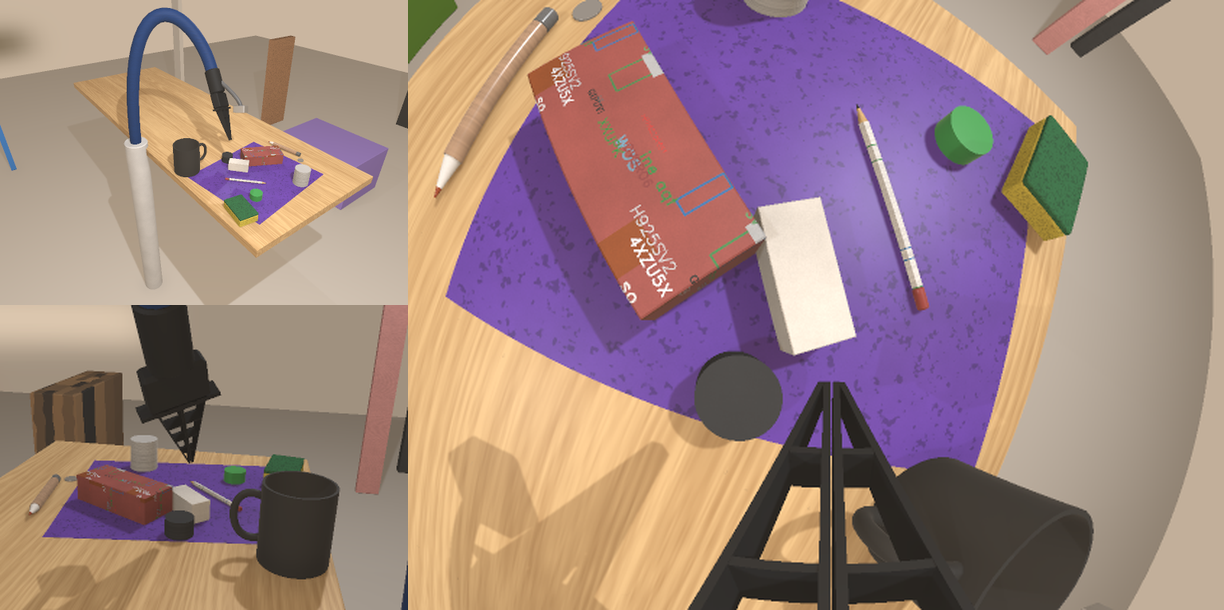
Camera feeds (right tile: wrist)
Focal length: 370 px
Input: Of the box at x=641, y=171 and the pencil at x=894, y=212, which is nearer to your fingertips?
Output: The box
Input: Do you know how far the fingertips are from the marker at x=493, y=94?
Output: 24.5 centimetres
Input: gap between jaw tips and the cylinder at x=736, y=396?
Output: 7.6 centimetres
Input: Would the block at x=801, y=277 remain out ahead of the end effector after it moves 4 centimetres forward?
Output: Yep
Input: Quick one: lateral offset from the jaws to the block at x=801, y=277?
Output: Left by 1.3 centimetres
